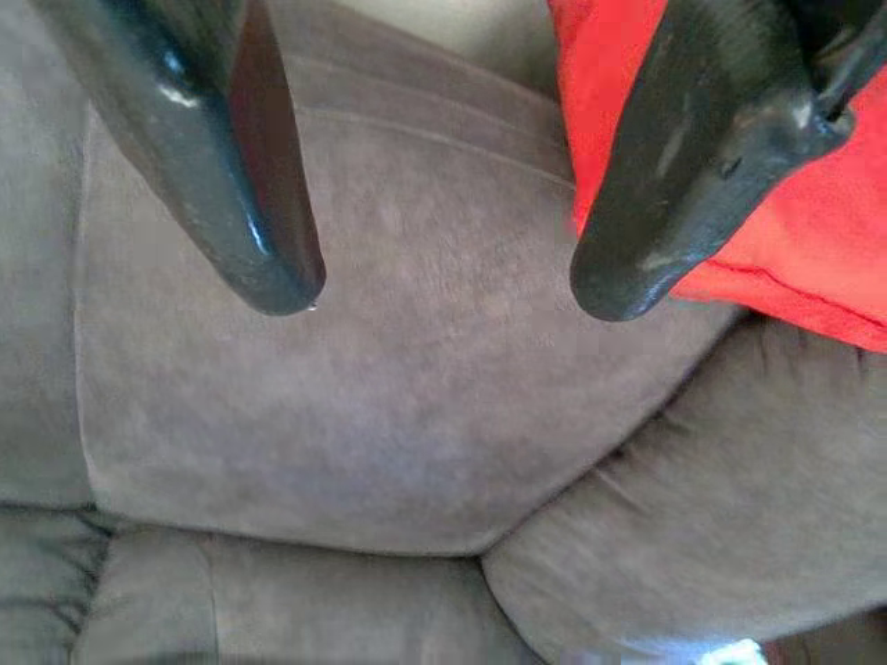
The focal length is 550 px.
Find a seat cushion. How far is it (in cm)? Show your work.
Pixel: (183, 596)
Edges: (96, 595), (491, 595)
Apparent size = 491 − 96 = 395 px
Actual size ≈ 45.3 cm
Distance = focal length × actual size / apparent size = 550 × 45.3 / 395 = 63.1 cm
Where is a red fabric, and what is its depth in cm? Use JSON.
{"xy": [805, 262], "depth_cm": 27.1}
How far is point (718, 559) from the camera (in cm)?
47.1
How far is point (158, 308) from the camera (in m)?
0.375
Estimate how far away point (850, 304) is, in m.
0.290
